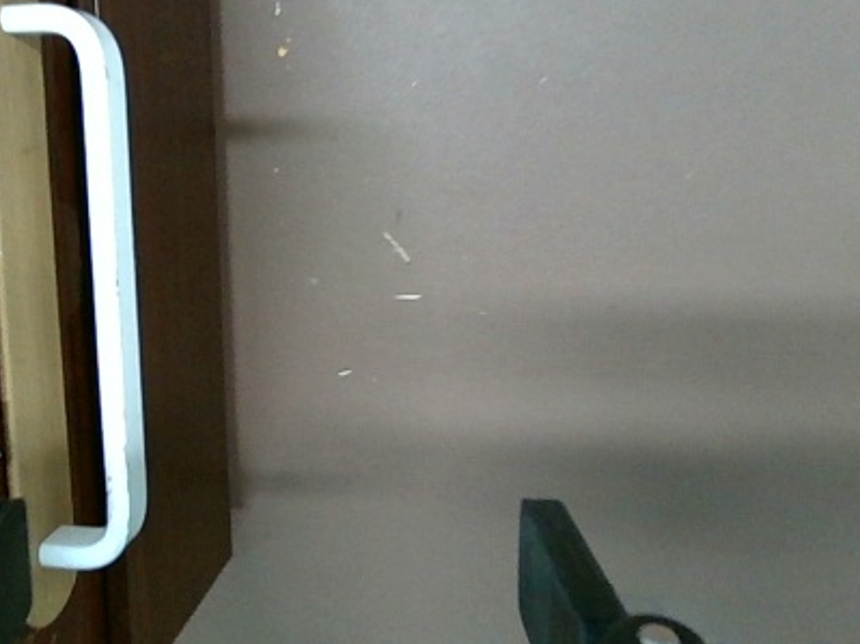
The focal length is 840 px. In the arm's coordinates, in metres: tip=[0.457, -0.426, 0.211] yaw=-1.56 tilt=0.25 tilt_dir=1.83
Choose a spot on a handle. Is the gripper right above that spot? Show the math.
Handle: pixel (117, 285)
Where the gripper would land: (423, 272)
Error right in the picture ≈ -0.065 m
Error up in the picture ≈ 0.031 m
Picture right, in the arm's axes = (cos(yaw), sin(yaw)) = (cos(-1.56), sin(-1.56)) = (0.011, -1.000)
Picture up, in the arm's axes = (-sin(yaw), cos(yaw)) = (1.000, 0.011)
Move = error right × picture right + error up × picture up = -0.065 × (0.011, -1.000) + 0.031 × (1.000, 0.011) = (0.030, 0.065) m
Goal = tip + move = (0.457, -0.426) + (0.030, 0.065) = (0.487, -0.361) m
Length of the move = √(0.030² + 0.065²) = 0.072 m
Lined up (within 0.02 m)? 0.072 ≥ 0.02, so no
